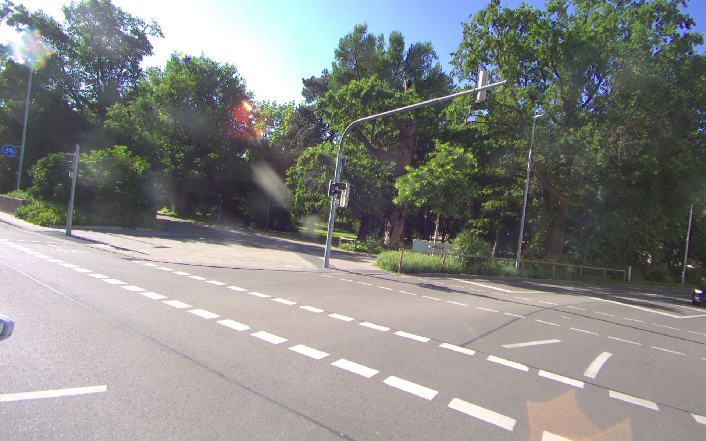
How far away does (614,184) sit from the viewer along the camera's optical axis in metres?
23.1

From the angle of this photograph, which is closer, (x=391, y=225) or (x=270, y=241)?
(x=270, y=241)

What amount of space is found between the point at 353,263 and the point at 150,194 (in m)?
13.0

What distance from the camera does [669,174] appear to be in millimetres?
22092

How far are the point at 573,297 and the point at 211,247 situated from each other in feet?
47.9

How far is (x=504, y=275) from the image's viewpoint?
18042mm

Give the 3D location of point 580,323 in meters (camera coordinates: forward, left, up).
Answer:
(8.44, -5.25, -2.09)

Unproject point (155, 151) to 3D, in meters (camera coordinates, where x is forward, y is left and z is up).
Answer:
(23.45, 12.85, 4.91)

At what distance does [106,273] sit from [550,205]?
27687 millimetres

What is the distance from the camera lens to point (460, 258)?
17296 millimetres

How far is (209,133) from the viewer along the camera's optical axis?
123 ft

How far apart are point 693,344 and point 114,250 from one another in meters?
15.9

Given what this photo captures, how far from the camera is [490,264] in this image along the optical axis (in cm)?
1942

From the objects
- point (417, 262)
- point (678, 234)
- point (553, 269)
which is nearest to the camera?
point (417, 262)

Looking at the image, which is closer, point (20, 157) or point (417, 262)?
point (417, 262)

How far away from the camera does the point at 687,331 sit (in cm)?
941

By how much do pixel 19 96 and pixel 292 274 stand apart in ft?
91.6

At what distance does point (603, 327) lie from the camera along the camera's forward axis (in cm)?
830

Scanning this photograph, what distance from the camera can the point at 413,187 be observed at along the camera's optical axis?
17.2 m

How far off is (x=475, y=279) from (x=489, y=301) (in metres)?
6.01

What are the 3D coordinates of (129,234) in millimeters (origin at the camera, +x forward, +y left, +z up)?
(17240, 10675, -195)

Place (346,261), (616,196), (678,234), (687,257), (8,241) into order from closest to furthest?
(8,241) < (346,261) < (616,196) < (678,234) < (687,257)

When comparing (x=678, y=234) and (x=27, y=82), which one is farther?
(x=678, y=234)
